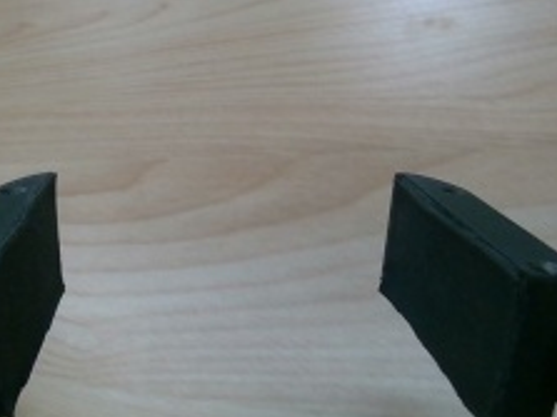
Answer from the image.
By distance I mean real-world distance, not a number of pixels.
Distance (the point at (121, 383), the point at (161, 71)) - 13.4 centimeters.
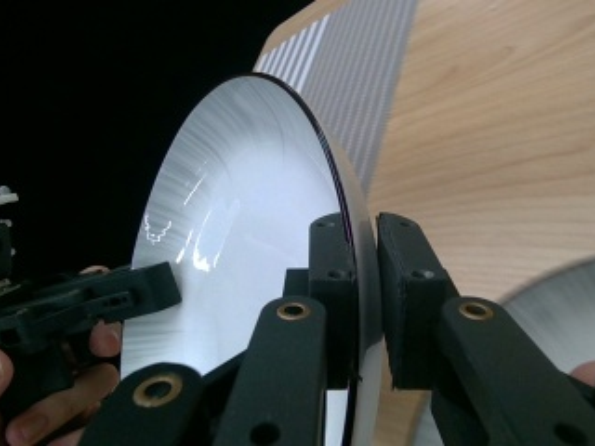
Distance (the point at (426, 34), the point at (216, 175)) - 26.1 centimeters.
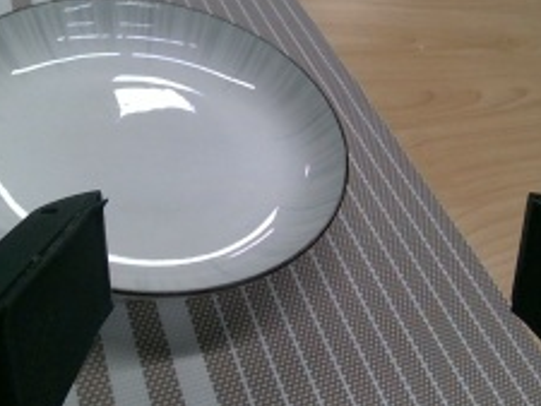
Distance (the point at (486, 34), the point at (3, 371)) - 46.1 centimeters.
